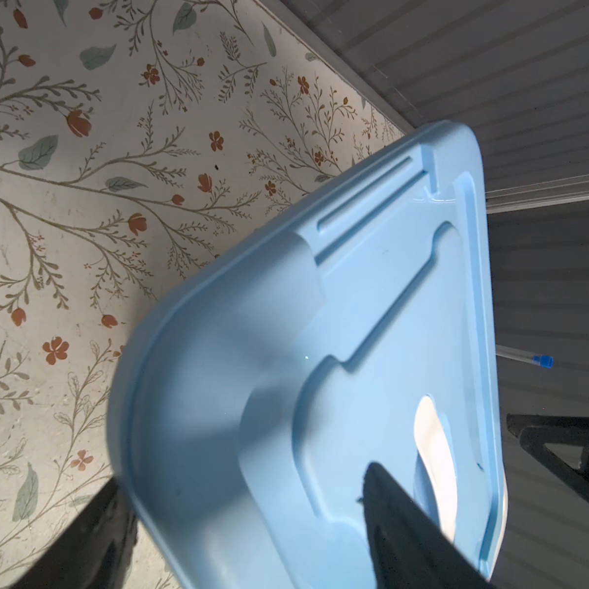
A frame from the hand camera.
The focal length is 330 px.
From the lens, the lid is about 13 cm away.
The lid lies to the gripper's right.
